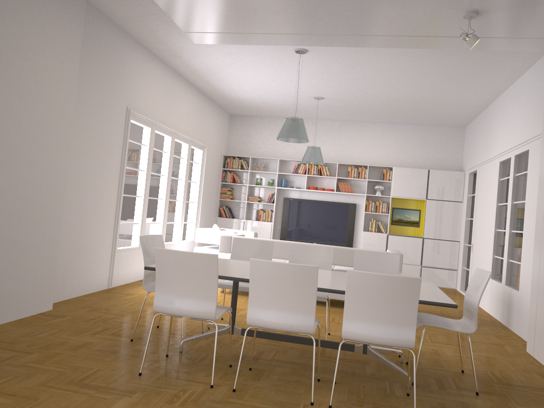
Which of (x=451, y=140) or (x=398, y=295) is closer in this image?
(x=398, y=295)

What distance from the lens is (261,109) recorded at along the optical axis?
10.4 metres

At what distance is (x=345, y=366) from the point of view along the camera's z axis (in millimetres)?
4026

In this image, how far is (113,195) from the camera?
639 cm

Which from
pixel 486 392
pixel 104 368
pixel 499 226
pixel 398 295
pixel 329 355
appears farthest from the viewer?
pixel 499 226

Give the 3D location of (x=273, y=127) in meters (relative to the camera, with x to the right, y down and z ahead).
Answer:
(0.04, -1.58, 11.19)

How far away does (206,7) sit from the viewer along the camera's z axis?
4.94 m

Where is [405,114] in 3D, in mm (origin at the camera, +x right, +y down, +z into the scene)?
(2732, -1635, 9669)

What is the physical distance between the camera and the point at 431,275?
9952mm

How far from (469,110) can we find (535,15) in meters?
4.59

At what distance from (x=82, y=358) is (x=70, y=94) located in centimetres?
280

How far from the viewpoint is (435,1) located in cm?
433

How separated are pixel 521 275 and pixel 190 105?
6.12m

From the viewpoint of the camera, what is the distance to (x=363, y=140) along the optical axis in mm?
10771

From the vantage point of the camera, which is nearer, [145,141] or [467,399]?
[467,399]

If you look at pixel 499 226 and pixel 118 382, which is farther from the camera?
pixel 499 226

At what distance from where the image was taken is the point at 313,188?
417 inches

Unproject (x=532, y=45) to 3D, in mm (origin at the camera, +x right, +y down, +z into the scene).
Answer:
(2838, -1620, 5130)

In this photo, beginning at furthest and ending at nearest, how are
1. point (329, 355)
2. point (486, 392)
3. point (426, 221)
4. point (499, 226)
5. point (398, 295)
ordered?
1. point (426, 221)
2. point (499, 226)
3. point (329, 355)
4. point (486, 392)
5. point (398, 295)

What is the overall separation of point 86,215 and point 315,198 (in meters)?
5.98

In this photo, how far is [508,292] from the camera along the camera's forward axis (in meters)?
6.46

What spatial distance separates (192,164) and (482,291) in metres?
6.60

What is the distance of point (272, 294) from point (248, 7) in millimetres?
3068
